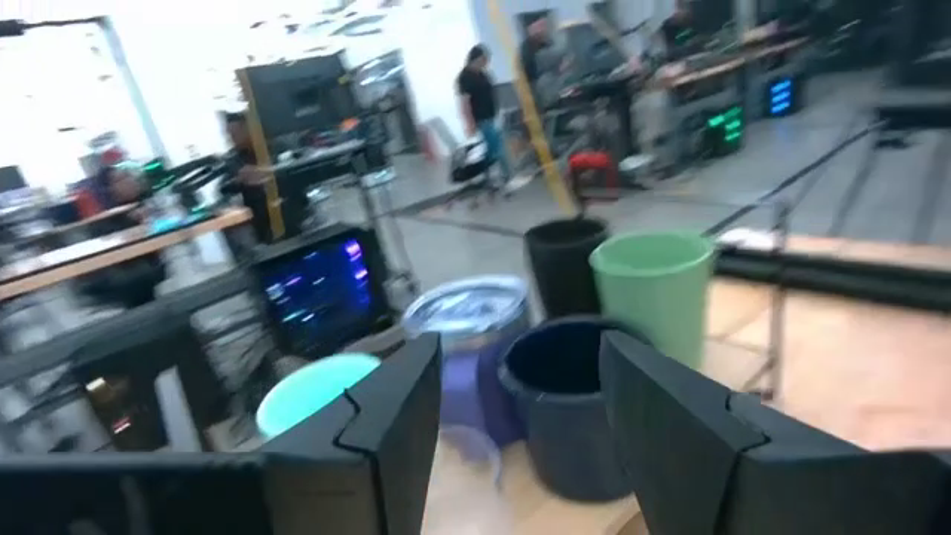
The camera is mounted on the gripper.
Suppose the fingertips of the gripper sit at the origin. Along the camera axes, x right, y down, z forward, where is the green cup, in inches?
(4.2, -0.4, 8.5)
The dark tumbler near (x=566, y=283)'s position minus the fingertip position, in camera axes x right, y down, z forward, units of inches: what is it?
(2.5, -0.4, 11.4)
